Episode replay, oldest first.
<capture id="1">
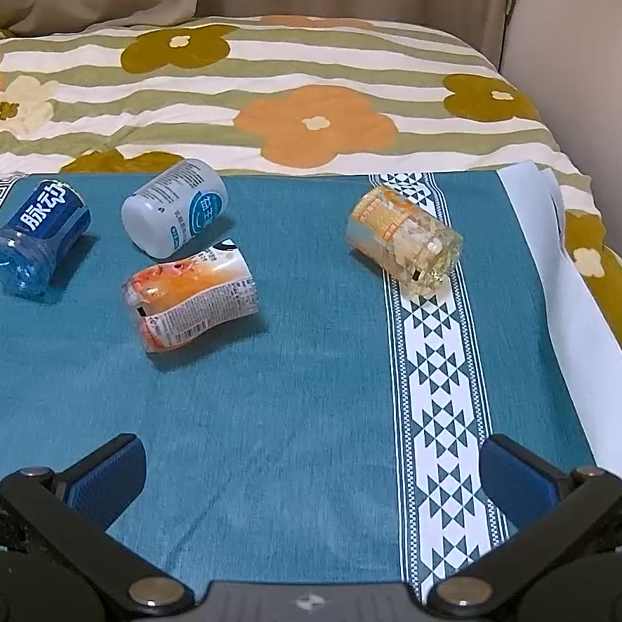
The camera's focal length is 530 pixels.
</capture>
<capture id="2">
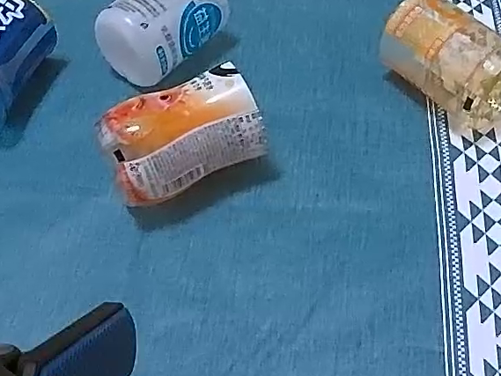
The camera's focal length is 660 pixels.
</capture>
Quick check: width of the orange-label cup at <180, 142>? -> ~5.3 centimeters.
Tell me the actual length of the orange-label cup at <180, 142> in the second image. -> ~8.3 centimeters.
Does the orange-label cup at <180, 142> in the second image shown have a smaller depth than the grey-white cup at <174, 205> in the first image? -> Yes.
